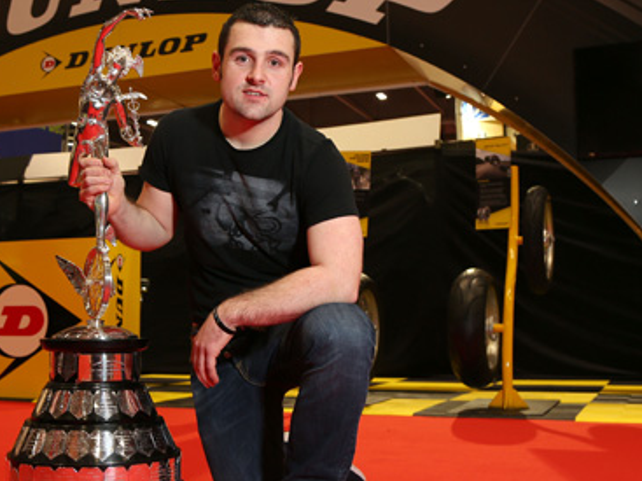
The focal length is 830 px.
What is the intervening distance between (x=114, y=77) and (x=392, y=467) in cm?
132

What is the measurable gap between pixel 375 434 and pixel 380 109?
1253 centimetres

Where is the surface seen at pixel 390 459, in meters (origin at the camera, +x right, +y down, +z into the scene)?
(0.20, 0.62, 2.39)

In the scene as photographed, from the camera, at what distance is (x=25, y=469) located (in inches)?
50.1

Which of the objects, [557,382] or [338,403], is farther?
[557,382]

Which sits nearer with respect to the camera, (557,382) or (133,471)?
(133,471)

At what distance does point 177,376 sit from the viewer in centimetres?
635

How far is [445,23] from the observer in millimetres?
4351

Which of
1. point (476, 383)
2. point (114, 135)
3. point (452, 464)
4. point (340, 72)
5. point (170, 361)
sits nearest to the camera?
point (452, 464)

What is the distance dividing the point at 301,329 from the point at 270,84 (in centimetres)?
45

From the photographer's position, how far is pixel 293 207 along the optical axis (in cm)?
157

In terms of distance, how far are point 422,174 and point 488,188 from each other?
70.9 inches

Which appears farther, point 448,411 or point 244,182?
point 448,411

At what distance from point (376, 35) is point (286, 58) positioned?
3029 mm

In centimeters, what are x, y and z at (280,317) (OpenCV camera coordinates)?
(-7, 13, 139)

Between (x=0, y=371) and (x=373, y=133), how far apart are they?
3.68 m

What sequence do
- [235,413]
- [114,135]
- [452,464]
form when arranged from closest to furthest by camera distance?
[235,413] < [452,464] < [114,135]

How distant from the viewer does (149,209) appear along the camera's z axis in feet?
5.33

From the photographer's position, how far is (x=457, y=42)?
4347 mm

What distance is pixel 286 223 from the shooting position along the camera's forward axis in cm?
158

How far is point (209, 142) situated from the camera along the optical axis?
1595 mm

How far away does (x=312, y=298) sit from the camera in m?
1.40

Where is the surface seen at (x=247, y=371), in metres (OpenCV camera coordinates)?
(-0.14, 0.25, 1.56)
